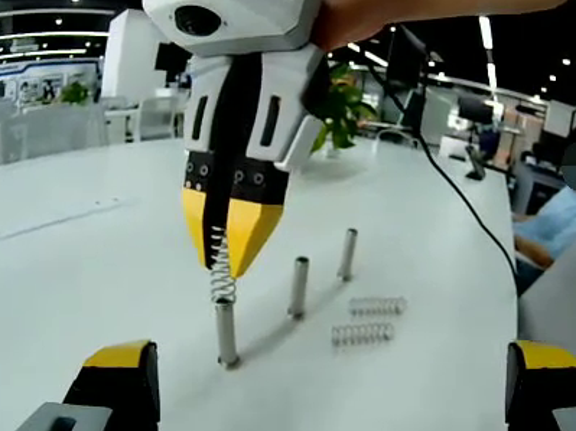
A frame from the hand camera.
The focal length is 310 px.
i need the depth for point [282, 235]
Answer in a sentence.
The range from the camera to point [282, 235] is 424 mm.
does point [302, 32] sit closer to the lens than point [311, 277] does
yes
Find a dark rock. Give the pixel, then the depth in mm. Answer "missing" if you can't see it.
missing
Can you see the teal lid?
no
